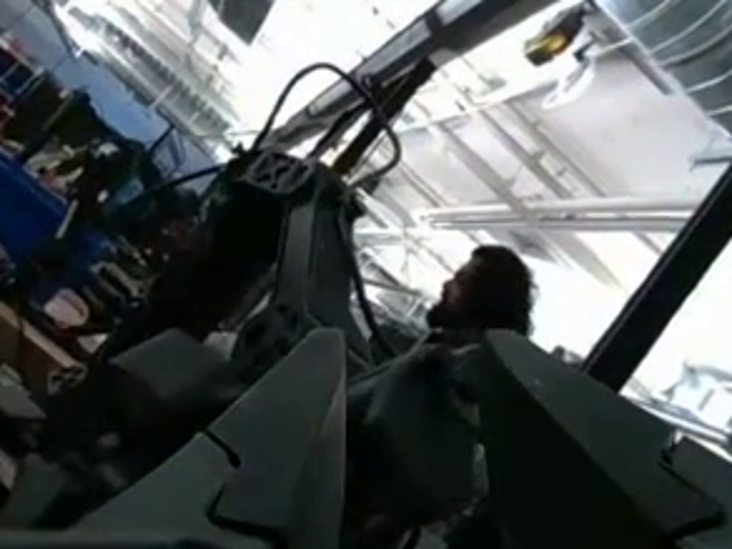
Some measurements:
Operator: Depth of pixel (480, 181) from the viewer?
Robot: 5140 mm
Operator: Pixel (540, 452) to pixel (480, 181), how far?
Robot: 5141 mm
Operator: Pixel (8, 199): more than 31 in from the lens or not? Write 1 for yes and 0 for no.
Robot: 1
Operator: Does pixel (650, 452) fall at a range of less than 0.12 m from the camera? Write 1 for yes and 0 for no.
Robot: 1
